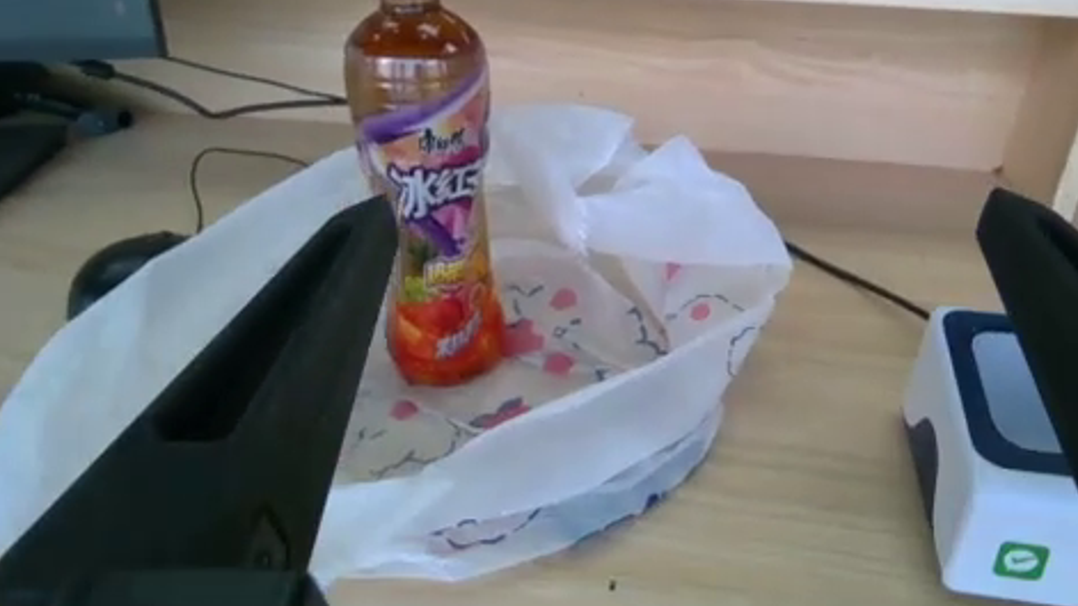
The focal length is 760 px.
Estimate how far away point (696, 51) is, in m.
0.641
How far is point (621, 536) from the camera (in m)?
0.329
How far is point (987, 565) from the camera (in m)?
0.294
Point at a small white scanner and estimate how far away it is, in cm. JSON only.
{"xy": [1010, 465], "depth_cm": 29.3}
